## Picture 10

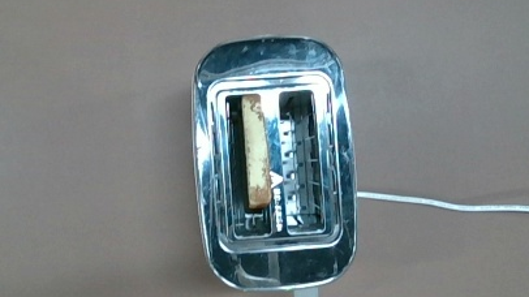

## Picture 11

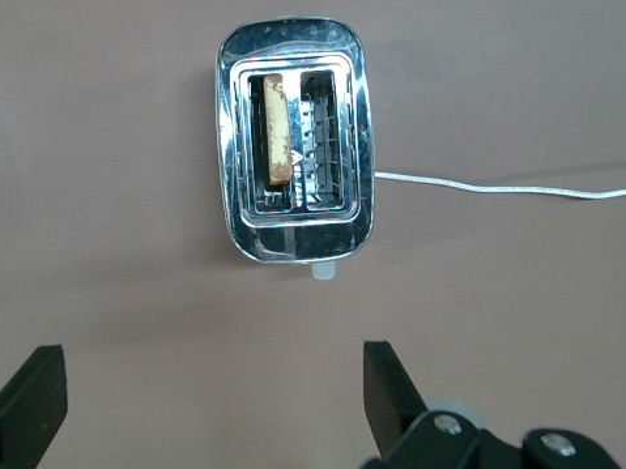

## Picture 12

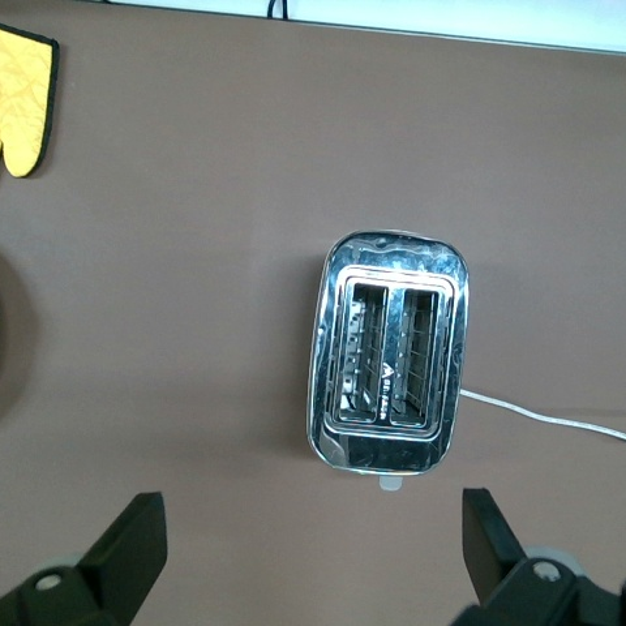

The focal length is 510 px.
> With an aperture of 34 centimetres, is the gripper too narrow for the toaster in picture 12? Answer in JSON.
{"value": false}
